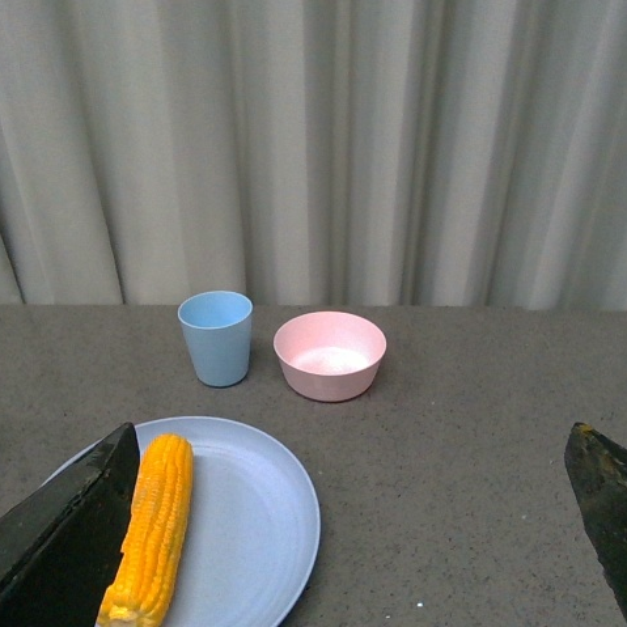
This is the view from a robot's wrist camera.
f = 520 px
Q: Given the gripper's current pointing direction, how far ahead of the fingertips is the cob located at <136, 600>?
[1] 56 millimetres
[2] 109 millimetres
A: 2
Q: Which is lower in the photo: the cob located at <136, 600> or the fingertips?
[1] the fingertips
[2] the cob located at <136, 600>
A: 2
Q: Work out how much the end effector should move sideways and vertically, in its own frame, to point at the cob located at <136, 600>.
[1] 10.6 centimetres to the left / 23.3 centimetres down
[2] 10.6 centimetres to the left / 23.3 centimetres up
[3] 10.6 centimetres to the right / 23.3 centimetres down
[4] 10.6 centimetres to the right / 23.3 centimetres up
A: 1
